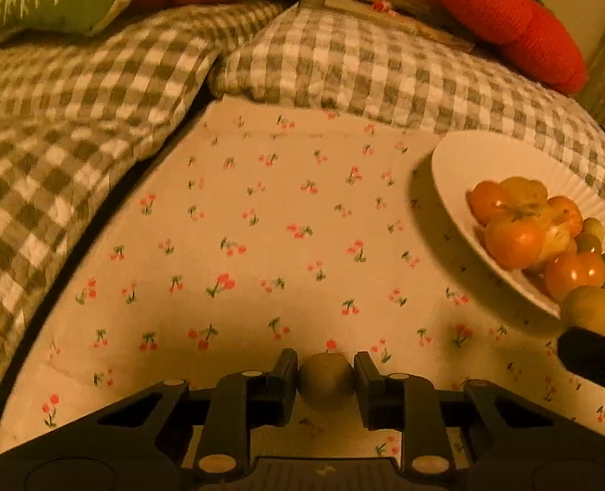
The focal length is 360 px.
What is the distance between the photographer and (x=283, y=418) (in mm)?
96

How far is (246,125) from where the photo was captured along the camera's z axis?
297mm

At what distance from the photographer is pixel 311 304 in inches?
7.62

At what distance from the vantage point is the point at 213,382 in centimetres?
15.9

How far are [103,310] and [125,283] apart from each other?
2.1 centimetres

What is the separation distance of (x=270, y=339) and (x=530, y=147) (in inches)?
11.17

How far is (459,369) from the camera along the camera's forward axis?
0.577ft

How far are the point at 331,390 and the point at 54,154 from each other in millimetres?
211

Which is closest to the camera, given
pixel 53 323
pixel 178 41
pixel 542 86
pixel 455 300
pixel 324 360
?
pixel 324 360

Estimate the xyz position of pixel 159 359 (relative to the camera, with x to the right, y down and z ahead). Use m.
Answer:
(-0.072, 0.055, 0.163)

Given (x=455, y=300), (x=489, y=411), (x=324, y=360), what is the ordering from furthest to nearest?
1. (x=455, y=300)
2. (x=324, y=360)
3. (x=489, y=411)

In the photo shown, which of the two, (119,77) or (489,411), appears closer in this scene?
(489,411)

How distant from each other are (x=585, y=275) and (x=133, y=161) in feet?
0.948

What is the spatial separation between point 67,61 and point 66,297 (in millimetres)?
241

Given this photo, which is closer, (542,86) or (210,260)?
(210,260)

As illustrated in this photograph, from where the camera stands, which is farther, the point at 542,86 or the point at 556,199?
the point at 542,86

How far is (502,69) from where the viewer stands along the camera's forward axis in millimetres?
360

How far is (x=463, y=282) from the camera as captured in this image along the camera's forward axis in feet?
0.708

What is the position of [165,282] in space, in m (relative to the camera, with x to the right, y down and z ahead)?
(-0.077, 0.020, 0.191)

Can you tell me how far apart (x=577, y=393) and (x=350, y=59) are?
1.070 ft

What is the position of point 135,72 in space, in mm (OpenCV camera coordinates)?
(-139, -144, 250)

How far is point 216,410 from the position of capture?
7.6 centimetres

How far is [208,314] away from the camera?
0.600 ft
